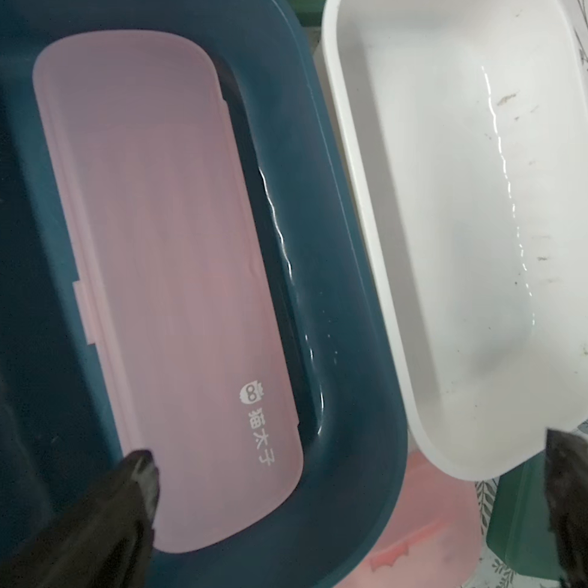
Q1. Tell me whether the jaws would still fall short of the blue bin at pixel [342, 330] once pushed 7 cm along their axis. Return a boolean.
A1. True

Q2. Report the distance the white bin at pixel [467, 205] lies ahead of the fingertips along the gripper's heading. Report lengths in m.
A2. Approx. 0.201 m.

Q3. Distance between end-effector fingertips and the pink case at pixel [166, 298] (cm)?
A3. Approx. 12.2 cm.

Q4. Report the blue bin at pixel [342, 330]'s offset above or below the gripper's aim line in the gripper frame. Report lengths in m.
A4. Down by 0.033 m.

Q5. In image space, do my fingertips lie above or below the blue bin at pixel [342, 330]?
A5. Below.

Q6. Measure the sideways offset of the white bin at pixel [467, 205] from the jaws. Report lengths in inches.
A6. Right by 3.1 in.

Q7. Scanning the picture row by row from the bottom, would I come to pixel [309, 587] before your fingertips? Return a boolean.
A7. True.

